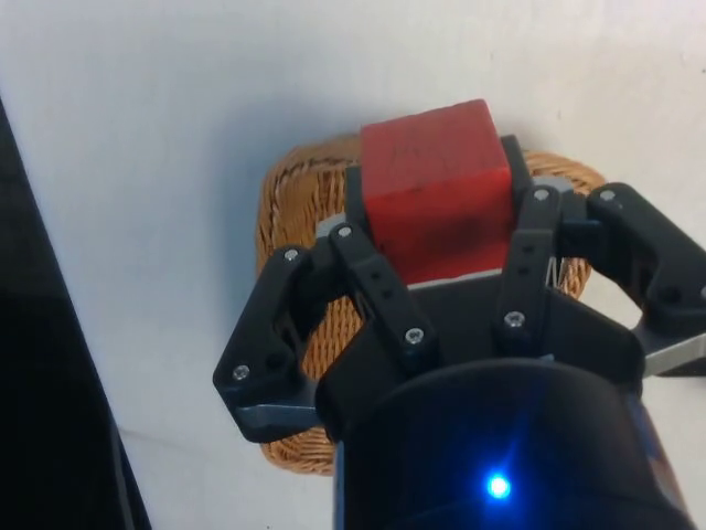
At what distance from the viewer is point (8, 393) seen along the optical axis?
1.418 m

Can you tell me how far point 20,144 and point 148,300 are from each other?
14.1 centimetres

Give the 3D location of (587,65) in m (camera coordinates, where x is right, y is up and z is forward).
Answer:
(0.132, 0.120, 0.385)

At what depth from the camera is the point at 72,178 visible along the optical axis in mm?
430

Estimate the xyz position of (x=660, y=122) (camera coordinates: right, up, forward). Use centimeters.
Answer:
(18.4, 9.3, 40.9)

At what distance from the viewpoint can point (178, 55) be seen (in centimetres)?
37.8

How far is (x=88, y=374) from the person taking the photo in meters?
1.434

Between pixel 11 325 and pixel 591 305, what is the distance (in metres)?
1.389

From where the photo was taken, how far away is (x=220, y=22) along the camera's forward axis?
366mm

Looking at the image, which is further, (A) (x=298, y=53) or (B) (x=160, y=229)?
(B) (x=160, y=229)

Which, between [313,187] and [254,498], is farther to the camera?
[254,498]

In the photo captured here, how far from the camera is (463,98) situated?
397mm

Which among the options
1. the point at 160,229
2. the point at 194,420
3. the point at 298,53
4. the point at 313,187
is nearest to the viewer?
the point at 298,53

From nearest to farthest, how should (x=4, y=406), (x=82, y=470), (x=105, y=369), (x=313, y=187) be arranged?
(x=313, y=187) < (x=105, y=369) < (x=82, y=470) < (x=4, y=406)

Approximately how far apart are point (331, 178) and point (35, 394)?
48.48 inches

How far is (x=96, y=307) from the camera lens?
19.86 inches

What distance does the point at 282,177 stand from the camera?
1.172 ft

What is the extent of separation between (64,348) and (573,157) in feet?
4.390

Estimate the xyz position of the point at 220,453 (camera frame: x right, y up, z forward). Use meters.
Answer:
(-0.126, -0.165, 0.629)

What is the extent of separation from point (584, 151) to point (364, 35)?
0.156 metres

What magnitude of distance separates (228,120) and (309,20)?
3.09 inches

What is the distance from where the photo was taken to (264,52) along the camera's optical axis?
0.377 m

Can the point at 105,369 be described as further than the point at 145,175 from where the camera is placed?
Yes
